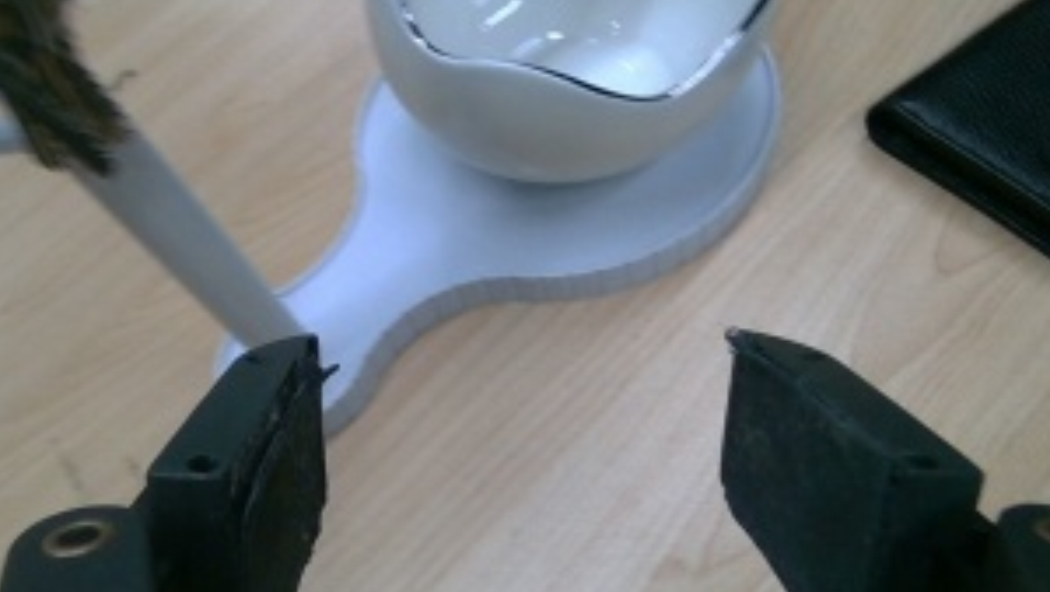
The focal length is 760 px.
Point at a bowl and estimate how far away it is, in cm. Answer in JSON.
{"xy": [568, 40], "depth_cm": 31.1}
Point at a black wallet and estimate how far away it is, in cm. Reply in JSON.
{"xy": [1044, 117], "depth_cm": 24.7}
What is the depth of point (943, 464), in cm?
7.0
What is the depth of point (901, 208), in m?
0.262
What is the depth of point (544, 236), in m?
0.274
